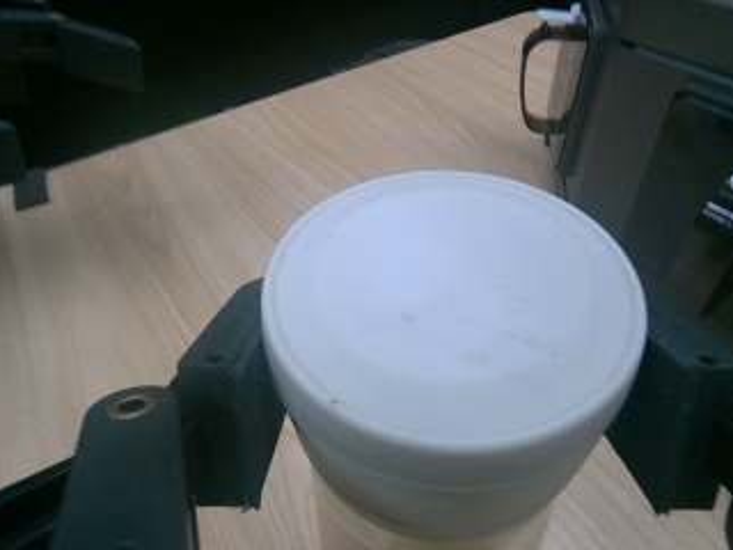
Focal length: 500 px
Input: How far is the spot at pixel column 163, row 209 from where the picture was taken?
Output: 343 mm
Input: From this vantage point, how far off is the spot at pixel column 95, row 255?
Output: 313 mm
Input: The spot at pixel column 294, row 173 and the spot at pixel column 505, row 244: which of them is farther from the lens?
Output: the spot at pixel column 294, row 173
